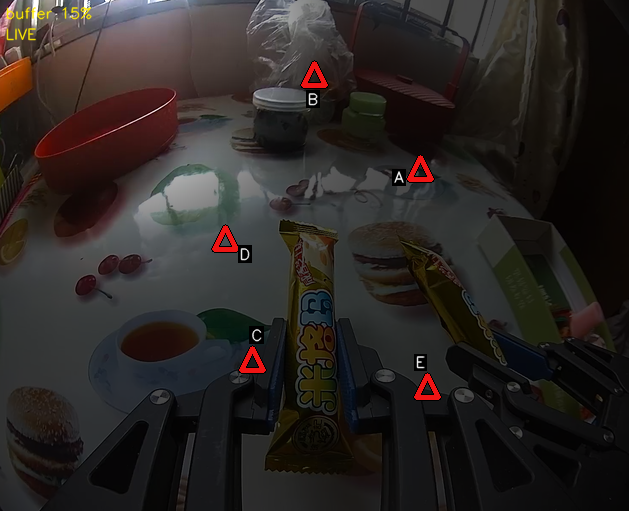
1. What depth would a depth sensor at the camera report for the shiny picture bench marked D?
The camera's distance to the shiny picture bench marked D comes out to 18.7 centimeters.
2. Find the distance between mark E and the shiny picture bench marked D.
The 3D distance between mark E and the shiny picture bench marked D comes to 17.2 centimeters.
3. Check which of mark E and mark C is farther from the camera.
When mark E and mark C are compared by camera distance, the farther is mark E.
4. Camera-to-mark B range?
Looking through the camera, mark B is about 31.7 centimeters away.
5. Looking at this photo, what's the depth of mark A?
From where the picture was taken, mark A is about 31.3 centimeters away.
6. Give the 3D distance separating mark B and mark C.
Measured point to point, mark B and mark C are 38.0 centimeters apart.
